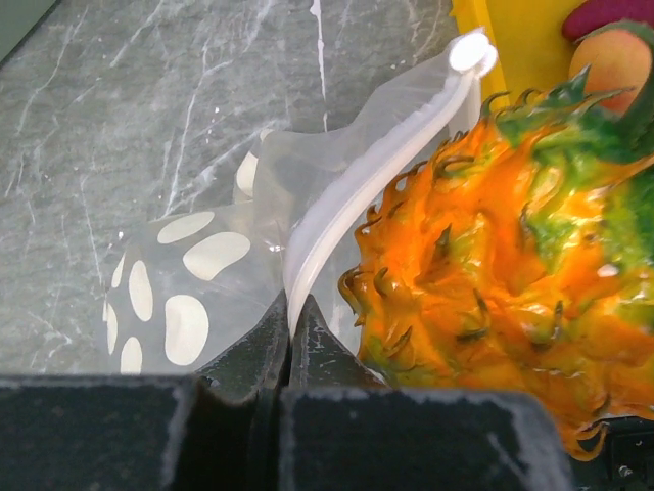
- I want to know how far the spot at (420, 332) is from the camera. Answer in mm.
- 124 millimetres
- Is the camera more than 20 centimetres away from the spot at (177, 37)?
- yes
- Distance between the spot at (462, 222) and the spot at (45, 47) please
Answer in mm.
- 430 millimetres
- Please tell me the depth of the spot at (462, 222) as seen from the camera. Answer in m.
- 0.12 metres
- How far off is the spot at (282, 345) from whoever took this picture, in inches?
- 4 inches
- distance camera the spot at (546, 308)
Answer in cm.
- 11 centimetres
